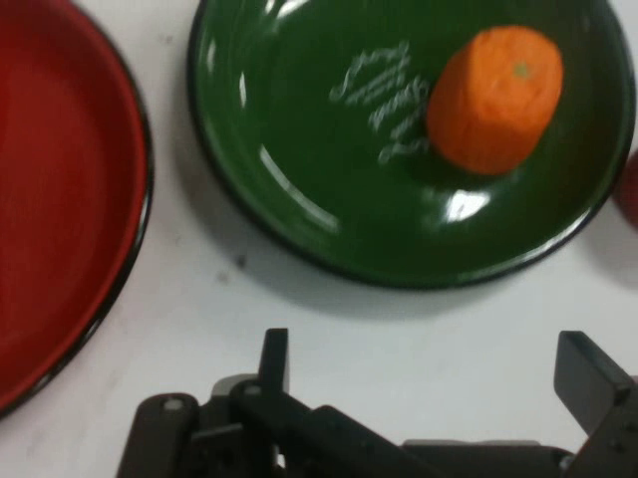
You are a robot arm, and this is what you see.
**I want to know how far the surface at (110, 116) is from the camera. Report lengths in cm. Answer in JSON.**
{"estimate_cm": 29.3}

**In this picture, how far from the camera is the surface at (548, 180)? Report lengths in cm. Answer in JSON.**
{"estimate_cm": 31.2}

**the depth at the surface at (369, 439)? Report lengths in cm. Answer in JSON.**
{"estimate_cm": 10.4}

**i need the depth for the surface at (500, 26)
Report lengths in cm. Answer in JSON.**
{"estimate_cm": 33.6}

